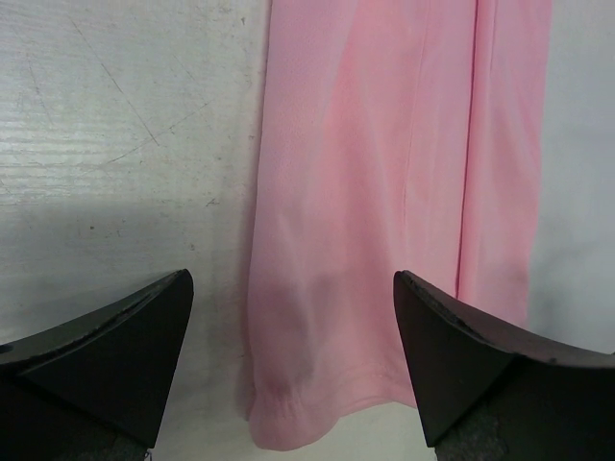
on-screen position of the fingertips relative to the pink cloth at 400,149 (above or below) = below
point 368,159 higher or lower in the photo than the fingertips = higher
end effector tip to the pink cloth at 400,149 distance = 11.2 centimeters
